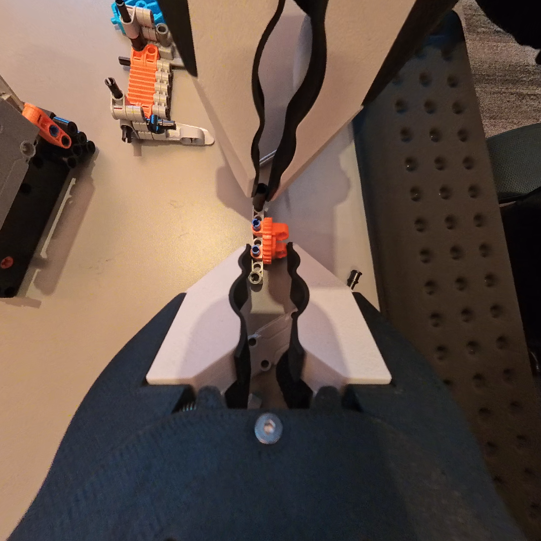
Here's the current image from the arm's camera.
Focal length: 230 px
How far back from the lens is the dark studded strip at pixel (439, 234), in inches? 6.2 in.
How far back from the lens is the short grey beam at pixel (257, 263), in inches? 5.5 in.
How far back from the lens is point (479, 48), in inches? 44.5 in.
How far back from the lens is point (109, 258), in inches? 5.6 in.
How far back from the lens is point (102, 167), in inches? 5.8 in.
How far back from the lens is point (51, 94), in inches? 5.7 in.
